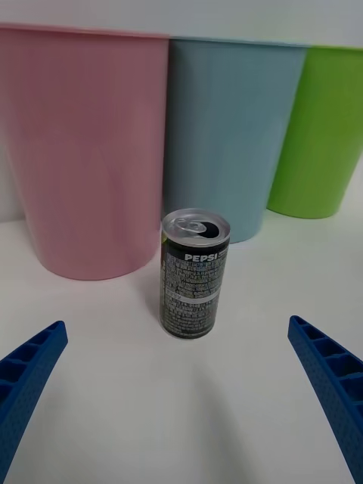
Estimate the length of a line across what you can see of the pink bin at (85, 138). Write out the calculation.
Real span ≈ 22.0 cm
Edge pixels: (73, 277), (84, 33)
Span in pixels = √((84 - 73)² + (277 - 33)²) = 244 px
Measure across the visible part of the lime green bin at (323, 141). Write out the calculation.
Real span ≈ 22.0 cm
Edge pixels: (304, 217), (348, 49)
Span in pixels = √((348 - 304)² + (217 - 49)²) = 174 px
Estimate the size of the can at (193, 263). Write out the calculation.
Real span ≈ 11.2 cm
Edge pixels: (191, 338), (196, 209)
Span in pixels = √((196 - 191)² + (338 - 209)²) = 129 px
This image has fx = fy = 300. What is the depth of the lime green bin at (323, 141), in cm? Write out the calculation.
Distance from the camera = focal length · real span / span in pixels = 300 · 22.0 / 174 = 37.9 cm
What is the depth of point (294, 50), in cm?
27.4
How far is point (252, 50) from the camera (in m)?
0.261
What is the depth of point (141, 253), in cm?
33.2
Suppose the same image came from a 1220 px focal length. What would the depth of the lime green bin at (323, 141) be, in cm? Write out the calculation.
Distance from the camera = focal length · real span / span in pixels = 1220 · 22.0 / 174 = 154.3 cm
